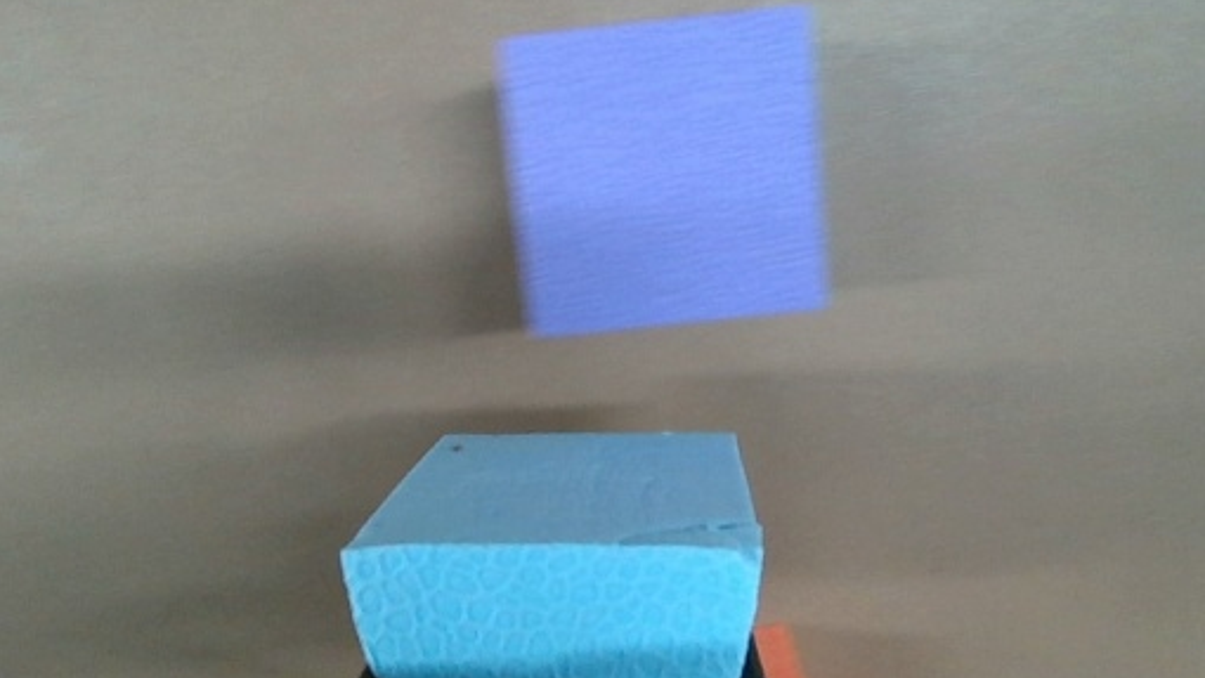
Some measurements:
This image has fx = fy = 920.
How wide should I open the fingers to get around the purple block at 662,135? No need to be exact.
6 centimeters
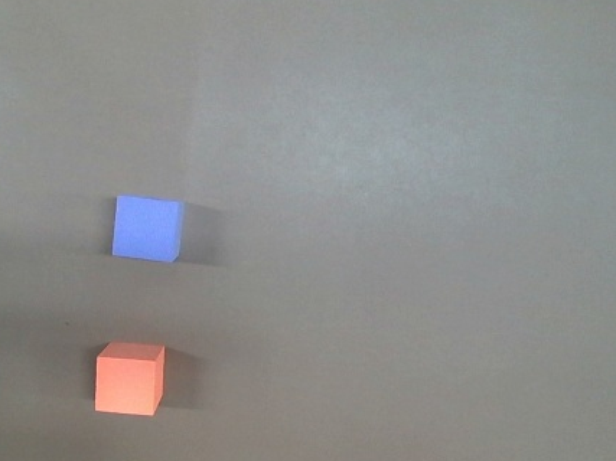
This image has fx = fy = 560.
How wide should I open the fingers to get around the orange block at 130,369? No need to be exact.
7 centimeters
